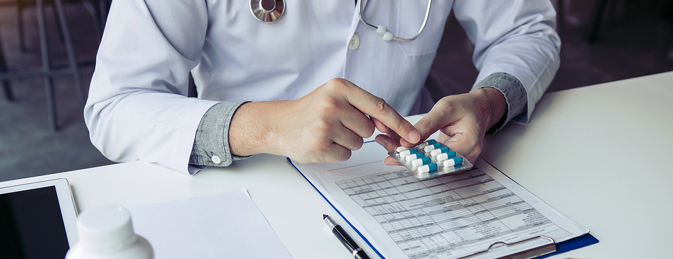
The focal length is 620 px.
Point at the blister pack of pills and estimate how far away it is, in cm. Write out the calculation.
Location: (430, 159)
Endpoints: (388, 153), (471, 164)
Size in pixels = √((471 − 388)² + (164 − 153)²) = 84 px
Actual size ≈ 9.4 cm
Distance = focal length × actual size ÷ size in pixels = 620 × 9.4 ÷ 84 = 69.4 cm
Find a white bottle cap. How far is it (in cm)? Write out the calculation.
Location: (105, 228)
Endpoints: (77, 228), (132, 227)
Size in pixels = √((132 − 77)² + (228 − 227)²) = 55 px
Actual size ≈ 3.6 cm
Distance = focal length × actual size ÷ size in pixels = 620 × 3.6 ÷ 55 = 40.6 cm
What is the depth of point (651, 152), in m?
0.813
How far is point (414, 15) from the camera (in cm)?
96.7
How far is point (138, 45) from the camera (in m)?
0.810
